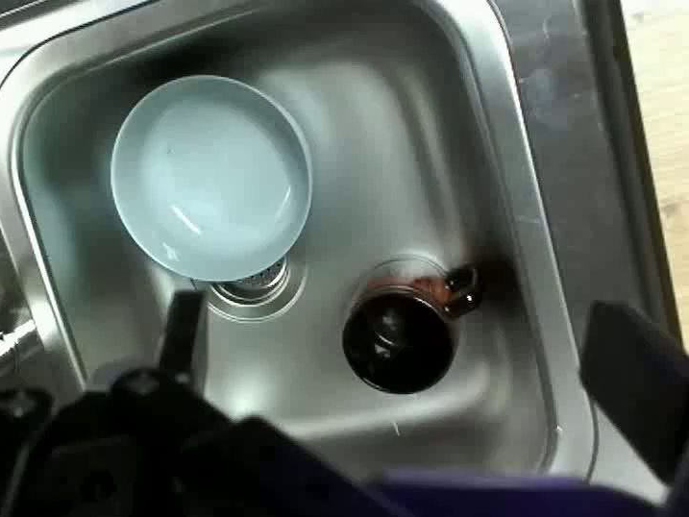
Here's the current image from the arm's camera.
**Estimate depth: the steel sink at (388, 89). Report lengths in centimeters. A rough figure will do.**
~62 cm.

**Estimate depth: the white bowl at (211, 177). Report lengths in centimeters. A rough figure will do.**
~65 cm.

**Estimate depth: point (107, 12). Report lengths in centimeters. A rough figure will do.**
~51 cm.

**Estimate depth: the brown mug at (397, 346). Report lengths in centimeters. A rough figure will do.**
~59 cm.

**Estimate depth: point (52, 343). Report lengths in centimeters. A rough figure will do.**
~55 cm.

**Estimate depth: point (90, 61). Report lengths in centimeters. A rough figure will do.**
~51 cm.

